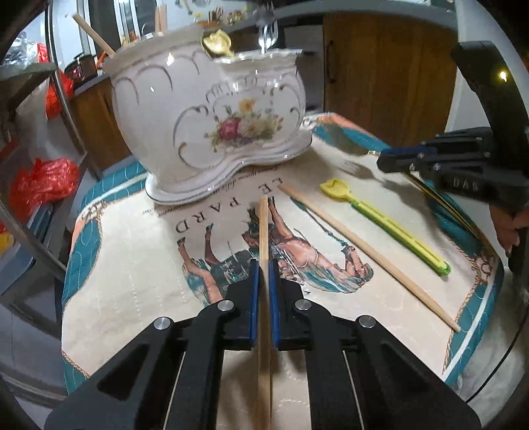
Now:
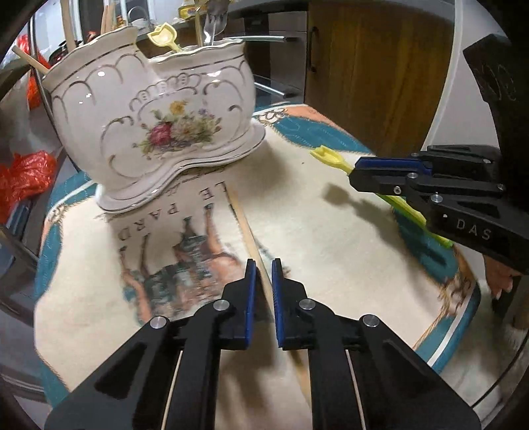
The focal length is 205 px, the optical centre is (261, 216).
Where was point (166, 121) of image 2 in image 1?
[235, 117]
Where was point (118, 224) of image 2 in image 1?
[172, 217]
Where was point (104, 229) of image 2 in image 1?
[156, 223]
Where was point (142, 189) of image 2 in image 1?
[202, 182]
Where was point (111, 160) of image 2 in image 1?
[180, 148]
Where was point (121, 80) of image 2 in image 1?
[198, 71]
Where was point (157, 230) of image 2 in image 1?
[221, 220]
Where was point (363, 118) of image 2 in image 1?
[381, 126]
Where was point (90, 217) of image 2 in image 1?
[136, 212]
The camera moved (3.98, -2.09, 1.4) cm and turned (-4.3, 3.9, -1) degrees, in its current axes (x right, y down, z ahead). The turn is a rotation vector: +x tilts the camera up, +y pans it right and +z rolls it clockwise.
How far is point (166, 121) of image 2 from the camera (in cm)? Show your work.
Match in image 1: (235, 117)
Lens distortion: too large to triangulate
Depth: about 12.4 cm
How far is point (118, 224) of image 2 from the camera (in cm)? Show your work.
Match in image 1: (172, 217)
Lens distortion: too large to triangulate
Depth: about 15.7 cm
